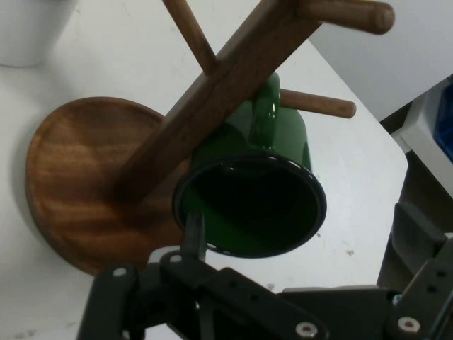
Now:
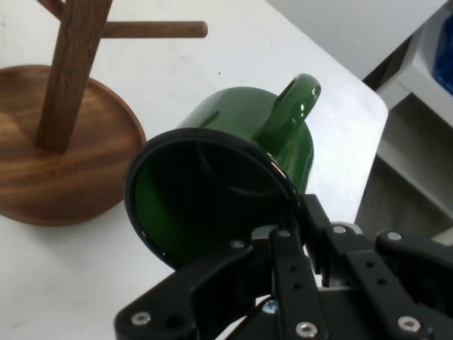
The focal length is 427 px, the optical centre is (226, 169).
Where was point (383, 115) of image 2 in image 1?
[404, 164]
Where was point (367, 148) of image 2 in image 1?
[389, 194]
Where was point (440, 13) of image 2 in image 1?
[444, 81]
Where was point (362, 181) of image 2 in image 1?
[384, 225]
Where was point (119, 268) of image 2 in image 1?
hidden
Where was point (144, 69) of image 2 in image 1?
hidden
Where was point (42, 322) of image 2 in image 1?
hidden
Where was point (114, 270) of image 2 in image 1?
hidden
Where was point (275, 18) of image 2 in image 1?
[314, 55]
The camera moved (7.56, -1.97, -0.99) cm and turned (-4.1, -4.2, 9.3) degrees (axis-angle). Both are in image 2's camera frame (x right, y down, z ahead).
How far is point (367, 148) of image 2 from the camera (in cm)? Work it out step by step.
Same point in image 1: (389, 194)
Lens distortion: small
With the camera's turn undone = (389, 194) rotated by (4.1, 4.2, -9.3) degrees = (425, 134)
Parallax in x = 425 - 367 = 58 px
Pixels from centre = 425 - 226 = 199 px
Depth = (focal length * move right - pixels from centre * move ahead) / parallax = (427 * 7.56 - 199 * (-0.99)) / 58 = (3228.12 - (-197.01)) / 58 = 3425.13 / 58 = 59.1 cm
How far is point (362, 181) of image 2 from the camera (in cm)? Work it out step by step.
Same point in image 1: (384, 225)
Lens distortion: small
With the camera's turn undone = (384, 225) rotated by (4.1, 4.2, -9.3) degrees = (424, 166)
Parallax in x = 424 - 362 = 62 px
Pixels from centre = 424 - 226 = 198 px
Depth = (focal length * move right - pixels from centre * move ahead) / parallax = (427 * 7.56 - 198 * (-0.99)) / 62 = (3228.12 - (-196.02)) / 62 = 3424.14 / 62 = 55.2 cm
